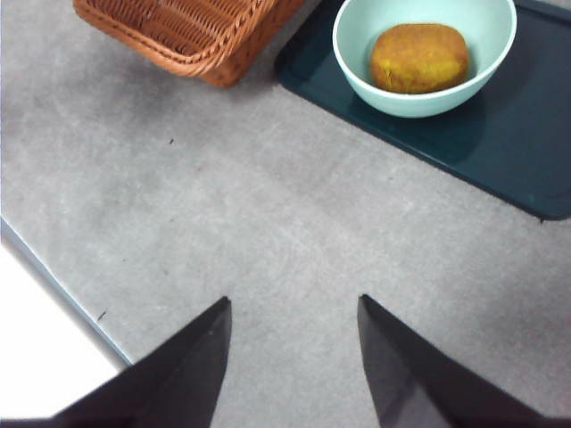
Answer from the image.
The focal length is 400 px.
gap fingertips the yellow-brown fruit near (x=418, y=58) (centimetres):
22.7
